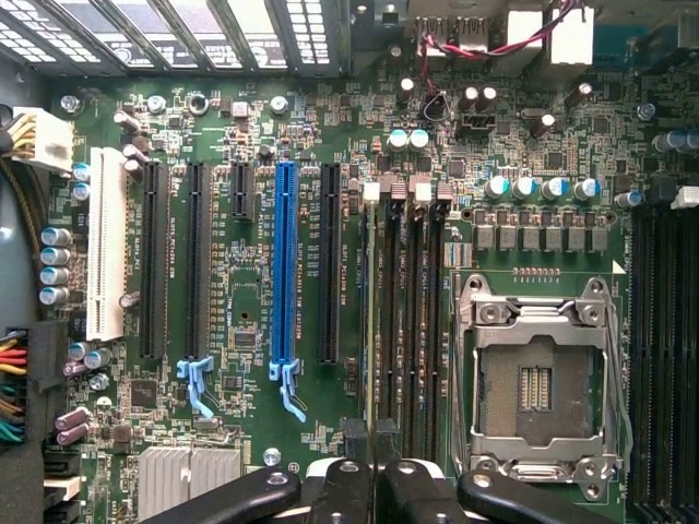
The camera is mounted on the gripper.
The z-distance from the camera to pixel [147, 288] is 19.6 centimeters.
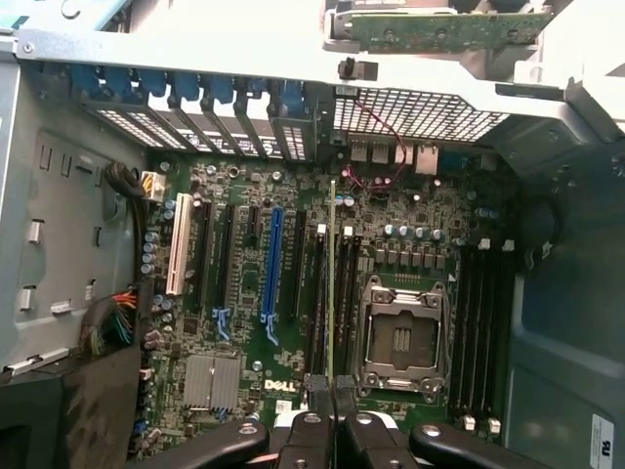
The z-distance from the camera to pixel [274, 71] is 18.9 centimeters.
